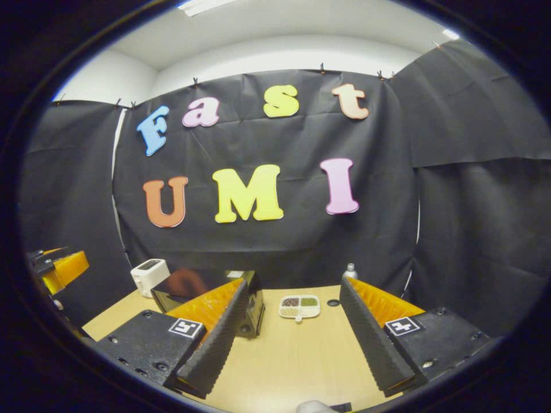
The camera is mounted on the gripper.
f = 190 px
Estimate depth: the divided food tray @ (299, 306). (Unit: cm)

58.0 cm.

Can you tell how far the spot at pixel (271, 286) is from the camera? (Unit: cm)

80.1 cm.

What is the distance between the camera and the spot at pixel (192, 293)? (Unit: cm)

46.0 cm.

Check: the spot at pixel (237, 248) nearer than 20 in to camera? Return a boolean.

False

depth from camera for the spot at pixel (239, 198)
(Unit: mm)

828 mm.

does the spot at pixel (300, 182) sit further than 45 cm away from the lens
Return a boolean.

True

